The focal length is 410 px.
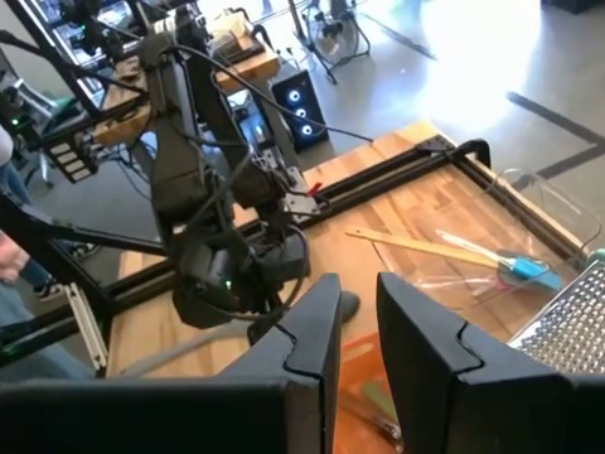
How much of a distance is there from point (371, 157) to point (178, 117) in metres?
0.520

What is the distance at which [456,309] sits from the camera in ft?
1.856

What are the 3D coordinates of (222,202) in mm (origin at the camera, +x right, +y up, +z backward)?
(-84, 26, -439)

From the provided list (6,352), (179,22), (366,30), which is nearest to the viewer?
(179,22)

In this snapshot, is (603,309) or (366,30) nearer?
(603,309)

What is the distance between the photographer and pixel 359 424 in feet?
1.626

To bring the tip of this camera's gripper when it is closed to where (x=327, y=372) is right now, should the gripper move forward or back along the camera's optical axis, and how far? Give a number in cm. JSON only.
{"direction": "back", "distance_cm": 4.3}

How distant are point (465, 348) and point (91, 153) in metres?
1.954

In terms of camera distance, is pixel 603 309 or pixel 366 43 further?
pixel 366 43

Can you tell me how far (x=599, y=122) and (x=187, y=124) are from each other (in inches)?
88.52

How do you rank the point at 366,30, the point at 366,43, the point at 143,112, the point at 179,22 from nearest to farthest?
1. the point at 179,22
2. the point at 143,112
3. the point at 366,43
4. the point at 366,30

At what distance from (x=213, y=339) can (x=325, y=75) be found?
317.5 centimetres

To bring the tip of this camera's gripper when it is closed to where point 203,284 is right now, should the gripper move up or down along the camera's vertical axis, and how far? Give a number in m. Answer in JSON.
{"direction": "down", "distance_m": 0.037}

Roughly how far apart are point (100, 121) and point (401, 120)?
5.693ft

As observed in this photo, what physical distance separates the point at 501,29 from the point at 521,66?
688 millimetres

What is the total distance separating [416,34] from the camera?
3550 mm

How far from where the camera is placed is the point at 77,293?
740mm

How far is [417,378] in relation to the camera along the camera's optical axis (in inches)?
2.97

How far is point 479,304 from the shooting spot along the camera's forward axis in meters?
0.559

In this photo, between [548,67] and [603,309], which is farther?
[548,67]

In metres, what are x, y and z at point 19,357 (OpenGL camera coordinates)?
(-0.536, -0.248, -0.805)

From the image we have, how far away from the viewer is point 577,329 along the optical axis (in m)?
0.396

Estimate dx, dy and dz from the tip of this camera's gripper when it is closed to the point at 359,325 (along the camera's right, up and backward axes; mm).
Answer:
(69, -128, -494)

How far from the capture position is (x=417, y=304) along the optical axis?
0.083 metres

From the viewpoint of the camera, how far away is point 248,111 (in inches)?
105.94

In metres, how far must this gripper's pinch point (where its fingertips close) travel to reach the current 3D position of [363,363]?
0.439

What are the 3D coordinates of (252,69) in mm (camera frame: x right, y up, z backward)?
(-190, 610, -1598)
